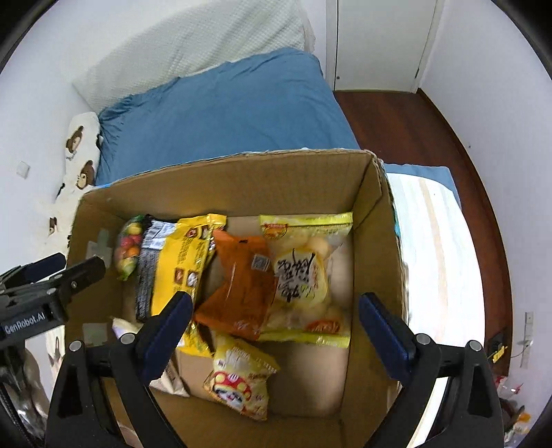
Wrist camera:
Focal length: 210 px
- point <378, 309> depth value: 0.09 m
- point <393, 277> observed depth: 0.11 m
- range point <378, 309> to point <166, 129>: 1.05 m
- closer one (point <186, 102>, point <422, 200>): point <422, 200>
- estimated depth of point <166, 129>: 0.81 m
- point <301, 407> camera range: 0.18 m
